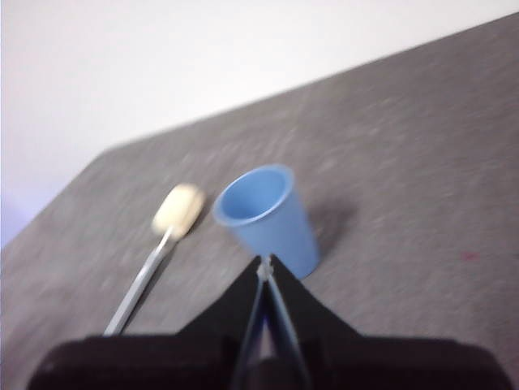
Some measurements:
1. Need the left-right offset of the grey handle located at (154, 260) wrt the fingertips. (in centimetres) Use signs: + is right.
-15.3
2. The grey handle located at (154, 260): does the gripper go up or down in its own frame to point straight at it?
down
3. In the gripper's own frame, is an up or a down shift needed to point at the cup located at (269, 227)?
down
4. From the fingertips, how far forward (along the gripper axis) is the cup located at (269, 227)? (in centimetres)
18.0
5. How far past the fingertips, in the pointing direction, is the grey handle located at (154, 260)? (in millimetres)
322
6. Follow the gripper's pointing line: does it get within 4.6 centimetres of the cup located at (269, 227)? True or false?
False.
